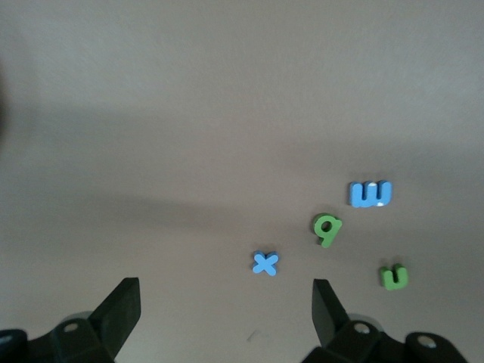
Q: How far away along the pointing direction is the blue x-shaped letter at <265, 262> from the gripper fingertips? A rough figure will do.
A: 0.13 m.
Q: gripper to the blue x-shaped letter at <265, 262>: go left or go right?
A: Right.
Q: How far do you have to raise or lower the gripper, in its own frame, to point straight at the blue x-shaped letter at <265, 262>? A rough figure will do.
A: Down by 0.03 m.
